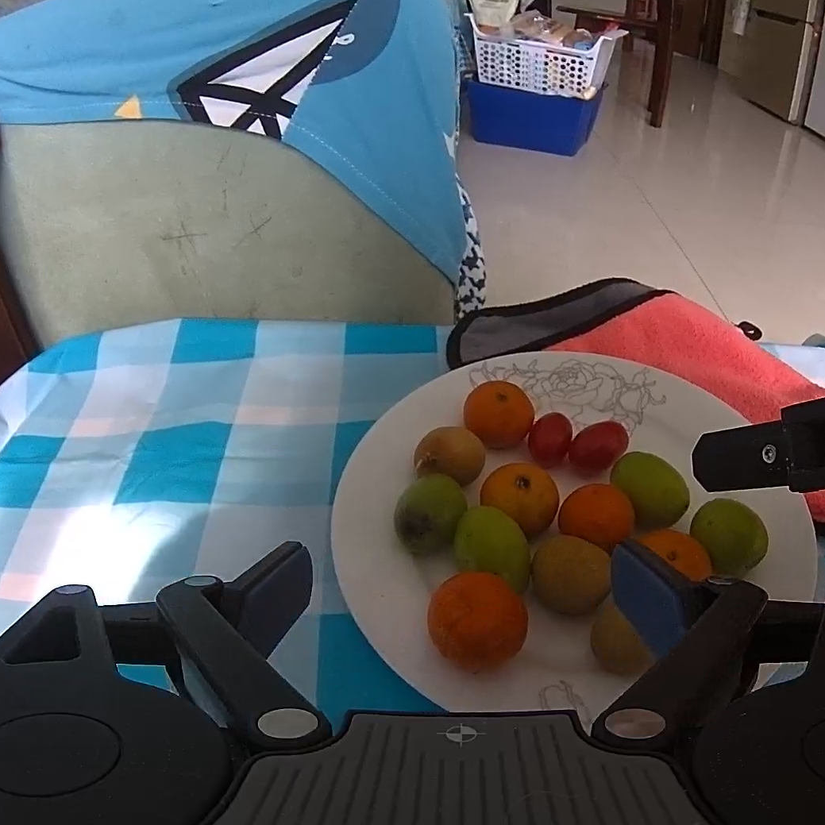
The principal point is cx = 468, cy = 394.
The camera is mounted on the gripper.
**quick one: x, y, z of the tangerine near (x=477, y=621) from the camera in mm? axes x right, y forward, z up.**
[4, 178, -67]

